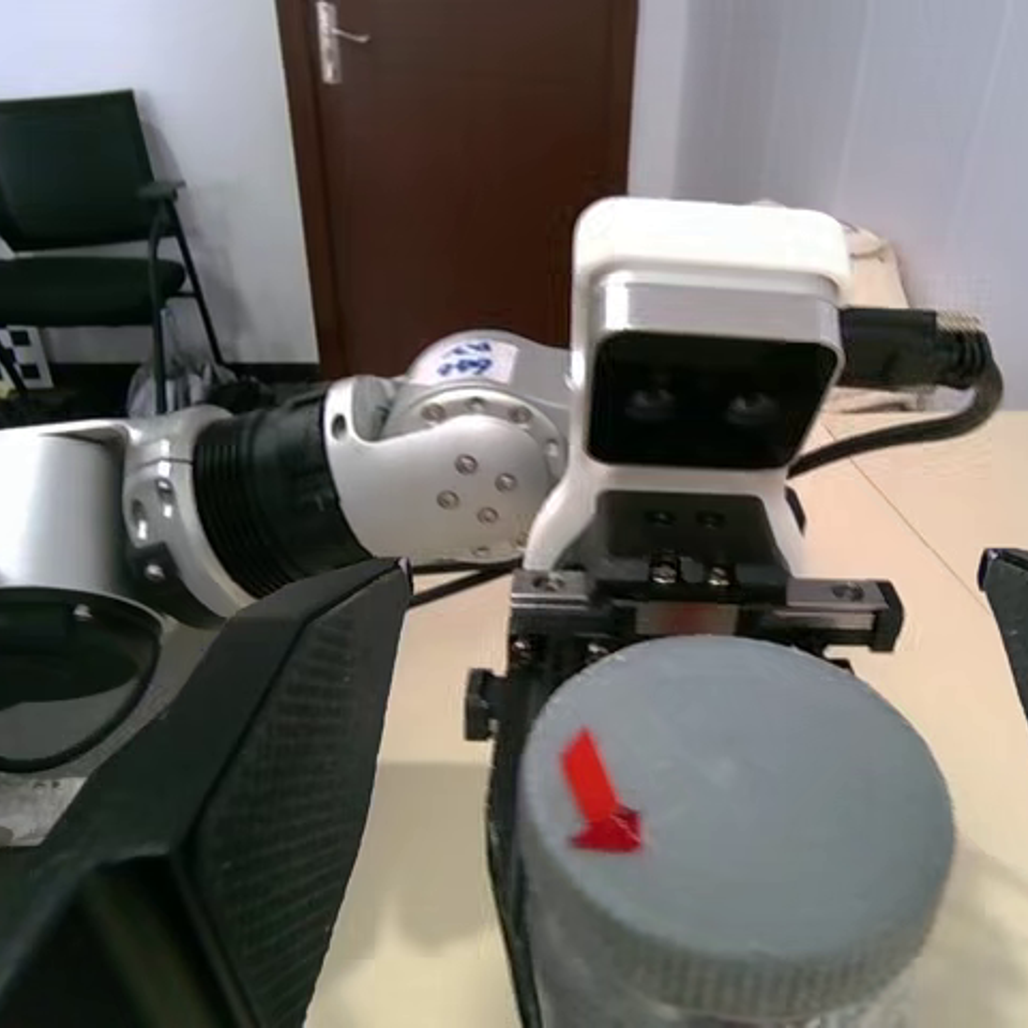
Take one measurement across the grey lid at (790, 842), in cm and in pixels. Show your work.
Actual size: about 4.2 cm
Opposite edges: (521, 775), (943, 881)
Apparent size = sqrt((943 - 521)^2 + (881 - 775)^2) = 435 px
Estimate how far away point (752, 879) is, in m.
0.073
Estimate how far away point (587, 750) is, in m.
0.084
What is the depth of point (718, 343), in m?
0.135
